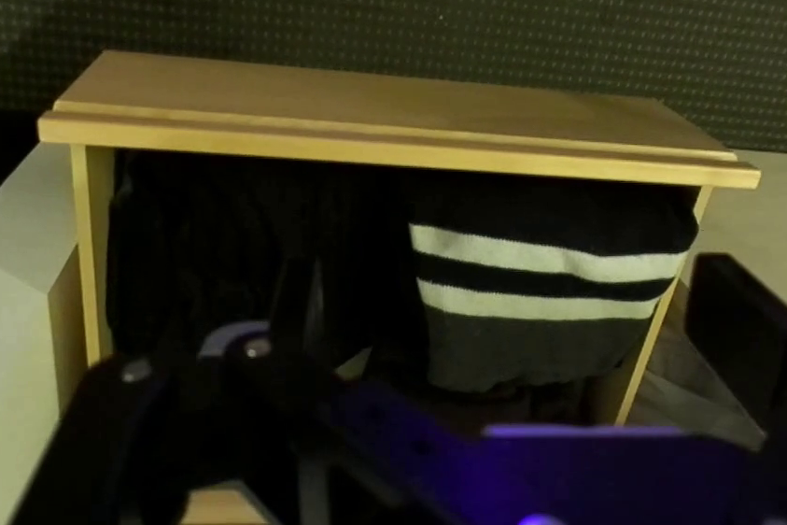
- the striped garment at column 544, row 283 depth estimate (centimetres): 63.9
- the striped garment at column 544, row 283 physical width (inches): 9.7
